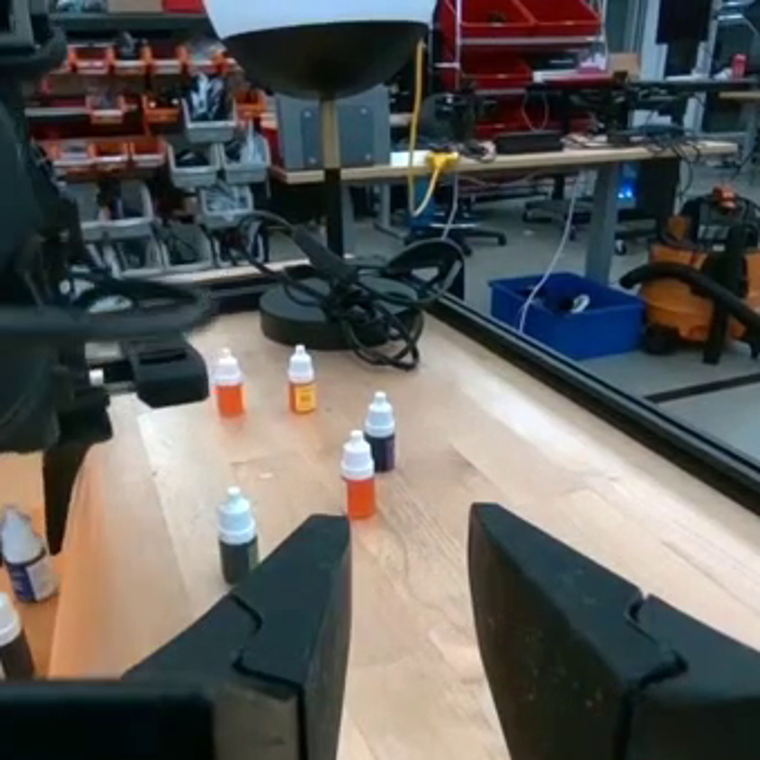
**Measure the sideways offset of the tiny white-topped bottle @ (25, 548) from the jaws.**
About 157 mm to the left.

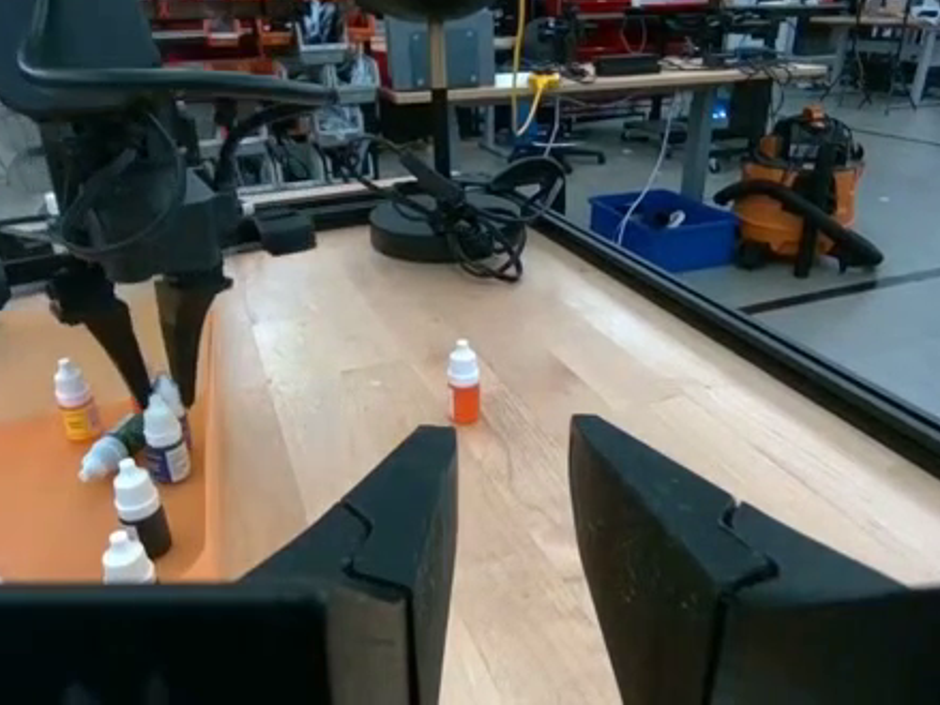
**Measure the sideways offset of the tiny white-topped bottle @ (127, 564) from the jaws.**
About 127 mm to the left.

